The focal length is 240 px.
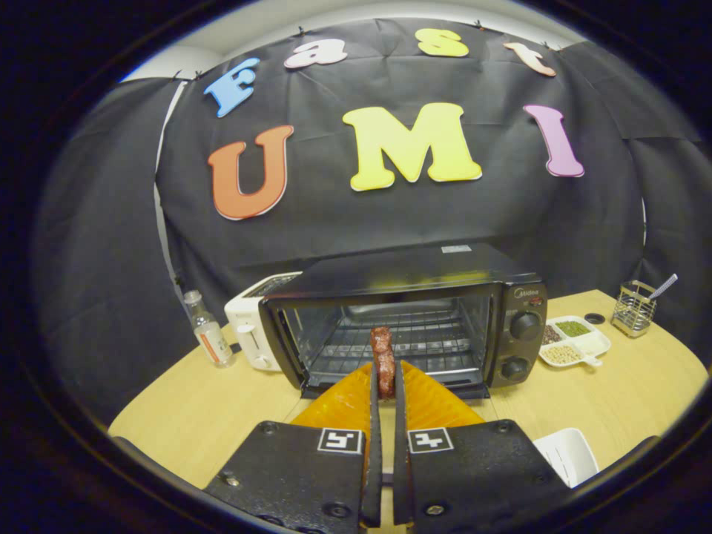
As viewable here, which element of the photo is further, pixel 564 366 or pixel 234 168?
pixel 234 168

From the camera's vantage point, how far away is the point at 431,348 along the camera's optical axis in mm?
351

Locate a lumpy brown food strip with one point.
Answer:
(382,361)

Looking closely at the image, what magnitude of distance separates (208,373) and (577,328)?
2.569 feet

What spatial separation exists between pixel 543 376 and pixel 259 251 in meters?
0.769

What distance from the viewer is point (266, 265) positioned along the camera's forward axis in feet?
2.273

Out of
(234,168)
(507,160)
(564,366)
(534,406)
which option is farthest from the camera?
(234,168)

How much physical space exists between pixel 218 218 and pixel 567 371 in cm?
99.1

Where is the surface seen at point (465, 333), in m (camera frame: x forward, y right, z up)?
(0.352, 0.178, -0.127)

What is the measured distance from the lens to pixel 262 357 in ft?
1.273

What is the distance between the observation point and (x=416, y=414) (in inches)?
2.94

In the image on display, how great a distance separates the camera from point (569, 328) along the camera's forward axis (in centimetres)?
30.4

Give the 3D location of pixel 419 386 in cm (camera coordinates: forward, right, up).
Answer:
(10.0, 2.9, -6.7)

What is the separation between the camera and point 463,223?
0.575 m

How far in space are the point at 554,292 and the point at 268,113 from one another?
1150 mm

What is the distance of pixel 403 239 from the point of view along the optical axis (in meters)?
0.616

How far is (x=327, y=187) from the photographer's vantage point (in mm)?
624

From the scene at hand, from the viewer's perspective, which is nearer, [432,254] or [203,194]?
[432,254]
